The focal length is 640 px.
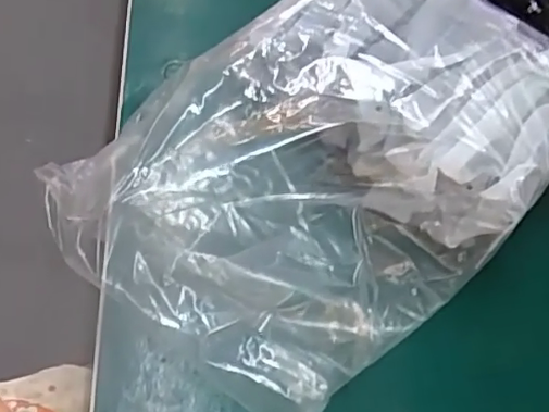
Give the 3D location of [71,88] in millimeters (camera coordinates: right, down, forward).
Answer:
(-507, -293, 1550)

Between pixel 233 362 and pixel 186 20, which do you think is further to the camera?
pixel 186 20

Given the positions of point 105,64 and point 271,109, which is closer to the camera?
point 271,109

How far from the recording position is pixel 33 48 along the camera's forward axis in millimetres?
1559

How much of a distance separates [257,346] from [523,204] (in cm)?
16.3

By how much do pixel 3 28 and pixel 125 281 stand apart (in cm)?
137.4

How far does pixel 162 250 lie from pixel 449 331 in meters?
0.204

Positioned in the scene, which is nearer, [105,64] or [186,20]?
[186,20]

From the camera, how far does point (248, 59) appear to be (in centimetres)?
36.8

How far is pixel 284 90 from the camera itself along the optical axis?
1.181 ft

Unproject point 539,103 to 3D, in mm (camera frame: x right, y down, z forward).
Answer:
(153, -60, 393)

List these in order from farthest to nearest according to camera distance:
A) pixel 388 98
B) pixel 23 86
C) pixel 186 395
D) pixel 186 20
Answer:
pixel 23 86
pixel 186 20
pixel 388 98
pixel 186 395

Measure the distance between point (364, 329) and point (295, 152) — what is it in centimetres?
13.5

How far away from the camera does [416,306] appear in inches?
14.08

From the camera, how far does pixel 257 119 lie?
1.128ft

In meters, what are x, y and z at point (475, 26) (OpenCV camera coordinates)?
(0.122, -0.110, 0.408)

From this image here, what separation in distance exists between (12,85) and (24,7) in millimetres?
198

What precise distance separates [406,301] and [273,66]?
5.84 inches

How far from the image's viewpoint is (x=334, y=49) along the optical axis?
0.374 meters

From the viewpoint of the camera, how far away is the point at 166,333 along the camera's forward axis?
340 millimetres

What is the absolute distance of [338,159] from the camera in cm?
43.2

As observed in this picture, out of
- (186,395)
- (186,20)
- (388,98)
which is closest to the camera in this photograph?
(186,395)

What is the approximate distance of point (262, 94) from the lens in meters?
0.355
